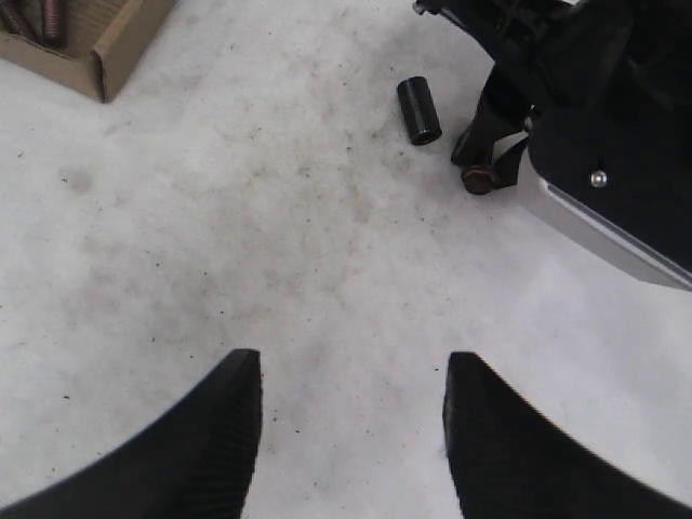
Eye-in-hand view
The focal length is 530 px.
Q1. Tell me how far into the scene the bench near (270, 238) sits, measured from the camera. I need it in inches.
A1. approximately 10.3in

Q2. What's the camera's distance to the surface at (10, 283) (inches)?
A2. approximately 8.9in

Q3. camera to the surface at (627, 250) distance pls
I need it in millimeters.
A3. approximately 161mm

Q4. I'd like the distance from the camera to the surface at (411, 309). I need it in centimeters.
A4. approximately 27.0cm

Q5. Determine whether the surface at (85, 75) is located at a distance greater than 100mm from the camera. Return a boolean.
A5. true

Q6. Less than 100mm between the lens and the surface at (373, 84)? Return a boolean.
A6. false

